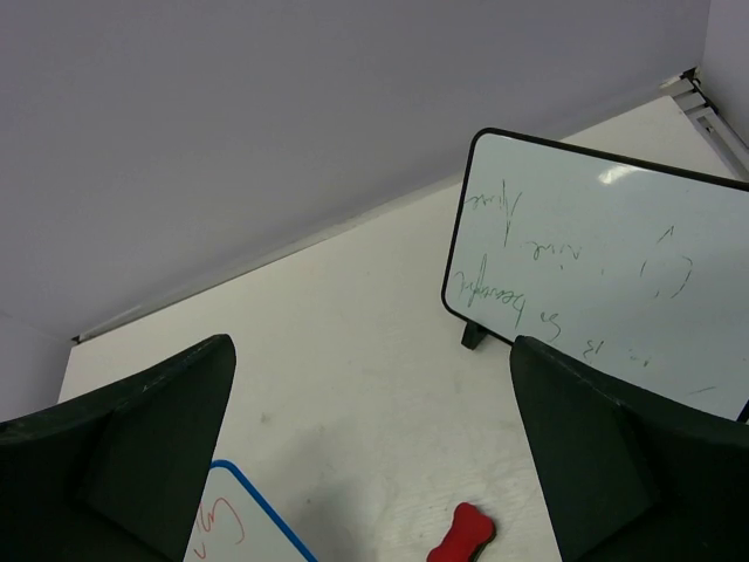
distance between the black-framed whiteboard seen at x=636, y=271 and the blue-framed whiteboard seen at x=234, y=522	42.9 cm
